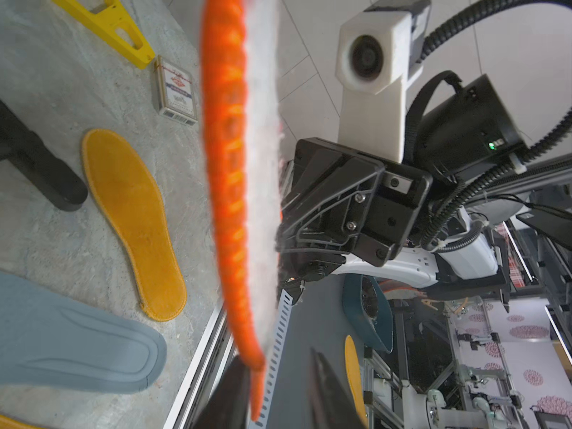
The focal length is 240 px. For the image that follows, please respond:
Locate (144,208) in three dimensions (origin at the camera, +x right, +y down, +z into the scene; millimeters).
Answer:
(-189, -7, 314)

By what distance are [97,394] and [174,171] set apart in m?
0.272

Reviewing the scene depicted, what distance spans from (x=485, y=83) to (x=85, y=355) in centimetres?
40.3

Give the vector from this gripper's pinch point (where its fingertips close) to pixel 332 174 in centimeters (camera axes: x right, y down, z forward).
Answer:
(3.2, -7.8, 6.4)

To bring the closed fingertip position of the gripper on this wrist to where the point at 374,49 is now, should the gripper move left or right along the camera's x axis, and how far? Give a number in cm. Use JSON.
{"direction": "right", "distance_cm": 5.2}

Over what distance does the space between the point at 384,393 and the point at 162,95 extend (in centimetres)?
97.6

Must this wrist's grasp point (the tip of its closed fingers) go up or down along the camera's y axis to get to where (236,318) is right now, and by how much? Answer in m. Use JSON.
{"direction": "up", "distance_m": 0.023}

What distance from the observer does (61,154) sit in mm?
259

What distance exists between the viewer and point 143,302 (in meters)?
0.282

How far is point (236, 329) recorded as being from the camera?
0.076 metres

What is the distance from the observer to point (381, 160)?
0.172m

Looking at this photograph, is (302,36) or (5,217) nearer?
(5,217)

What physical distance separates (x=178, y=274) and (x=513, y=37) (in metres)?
0.666

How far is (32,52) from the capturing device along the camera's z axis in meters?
0.263

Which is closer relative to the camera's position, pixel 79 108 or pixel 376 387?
pixel 79 108

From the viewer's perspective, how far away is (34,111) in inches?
9.82

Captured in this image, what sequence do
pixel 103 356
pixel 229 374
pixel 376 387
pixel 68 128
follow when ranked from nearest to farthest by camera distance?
1. pixel 229 374
2. pixel 103 356
3. pixel 68 128
4. pixel 376 387

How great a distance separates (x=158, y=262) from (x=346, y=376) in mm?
567

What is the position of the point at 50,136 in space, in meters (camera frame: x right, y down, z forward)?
(-0.255, -0.080, 0.255)

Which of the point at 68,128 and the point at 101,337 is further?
the point at 68,128

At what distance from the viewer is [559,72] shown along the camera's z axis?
45.6 cm

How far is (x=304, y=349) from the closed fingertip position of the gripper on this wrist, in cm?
47.2

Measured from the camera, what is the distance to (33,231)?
0.223 metres

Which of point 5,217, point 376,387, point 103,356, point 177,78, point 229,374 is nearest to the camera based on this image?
point 229,374

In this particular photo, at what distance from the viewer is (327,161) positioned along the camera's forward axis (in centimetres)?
16.1

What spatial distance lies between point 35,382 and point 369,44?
1.166ft

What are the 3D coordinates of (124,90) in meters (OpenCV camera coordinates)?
(-0.228, -0.162, 0.338)
